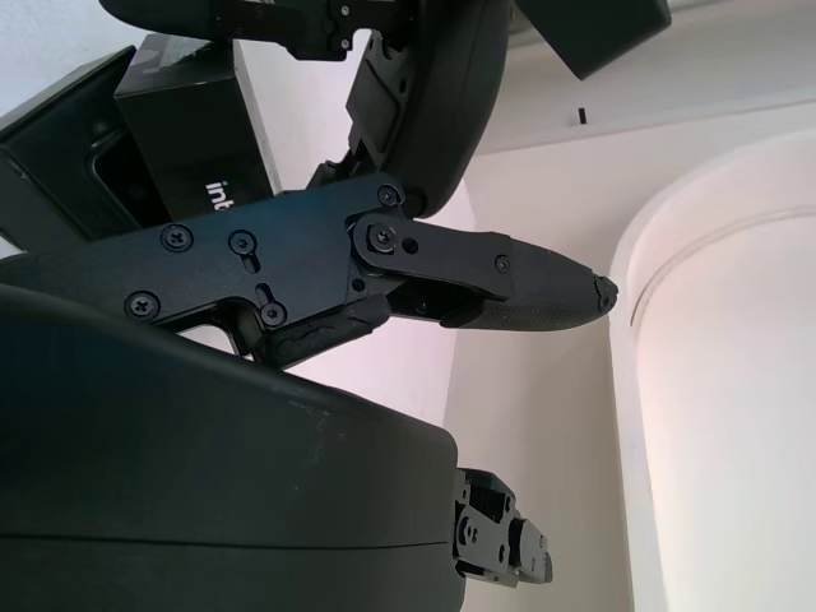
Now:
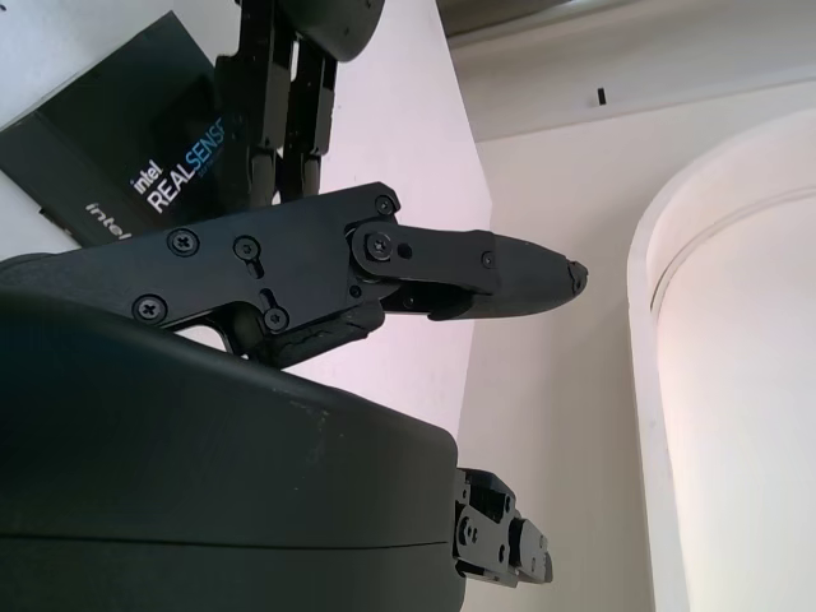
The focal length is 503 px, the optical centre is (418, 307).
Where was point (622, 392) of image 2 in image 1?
[603, 409]
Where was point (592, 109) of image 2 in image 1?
[572, 128]
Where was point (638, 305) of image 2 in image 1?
[618, 323]
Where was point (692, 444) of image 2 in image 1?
[671, 462]
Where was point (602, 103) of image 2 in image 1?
[583, 123]
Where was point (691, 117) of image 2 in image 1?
[670, 139]
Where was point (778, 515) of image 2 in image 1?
[755, 534]
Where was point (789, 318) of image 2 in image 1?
[765, 337]
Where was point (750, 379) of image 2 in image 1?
[727, 397]
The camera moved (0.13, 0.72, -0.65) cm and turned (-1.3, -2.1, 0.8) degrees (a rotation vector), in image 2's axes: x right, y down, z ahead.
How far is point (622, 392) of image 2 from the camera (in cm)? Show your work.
In image 1: (603, 409)
Lens distortion: small
With the camera's turn undone = (603, 409) rotated by (1.3, 2.1, -0.8) degrees = (625, 396)
Parallax in y = 396 - 392 = 4 px, too small to triangulate
Depth by eye ~ 94.2 cm
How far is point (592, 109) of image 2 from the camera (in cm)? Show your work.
In image 1: (572, 128)
Lens distortion: small
With the camera's turn undone = (572, 128) rotated by (1.3, 2.1, -0.8) degrees = (591, 110)
Parallax in x = 591 - 592 = -1 px, too small to triangulate
Depth by eye ~ 137.0 cm
